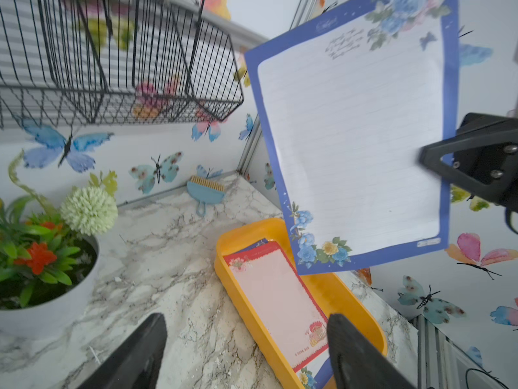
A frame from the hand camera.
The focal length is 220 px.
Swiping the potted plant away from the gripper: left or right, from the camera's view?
left

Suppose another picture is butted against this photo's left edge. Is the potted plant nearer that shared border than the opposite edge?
yes

